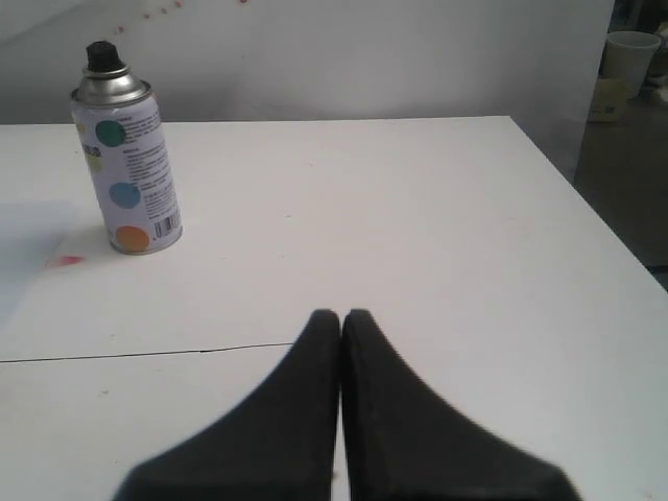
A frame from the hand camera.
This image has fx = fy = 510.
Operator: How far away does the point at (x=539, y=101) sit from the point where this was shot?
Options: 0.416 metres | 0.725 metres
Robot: 0.725 metres
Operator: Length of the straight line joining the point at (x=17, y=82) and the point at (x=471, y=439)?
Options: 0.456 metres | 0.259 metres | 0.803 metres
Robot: 0.803 metres
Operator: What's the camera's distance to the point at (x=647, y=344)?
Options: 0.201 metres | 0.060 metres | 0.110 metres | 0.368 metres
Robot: 0.368 metres
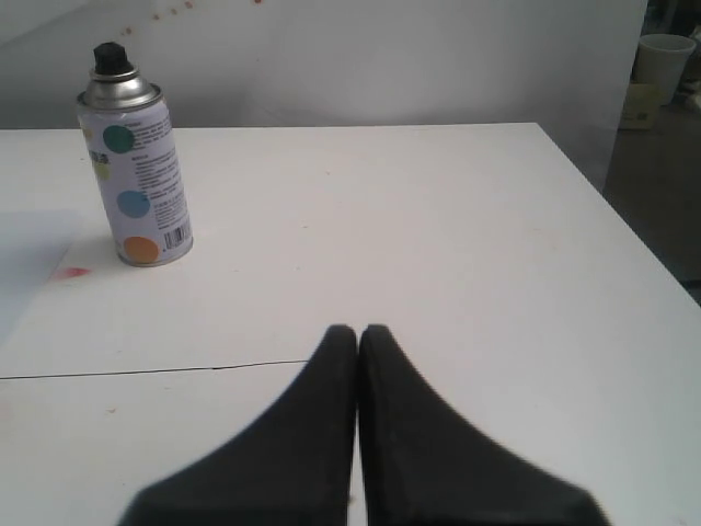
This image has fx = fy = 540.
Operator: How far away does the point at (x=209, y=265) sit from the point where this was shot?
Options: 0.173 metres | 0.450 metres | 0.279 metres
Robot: 0.450 metres
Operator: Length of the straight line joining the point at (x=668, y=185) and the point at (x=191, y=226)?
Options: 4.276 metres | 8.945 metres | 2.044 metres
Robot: 2.044 metres
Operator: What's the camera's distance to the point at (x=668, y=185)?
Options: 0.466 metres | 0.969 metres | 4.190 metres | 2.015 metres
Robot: 2.015 metres
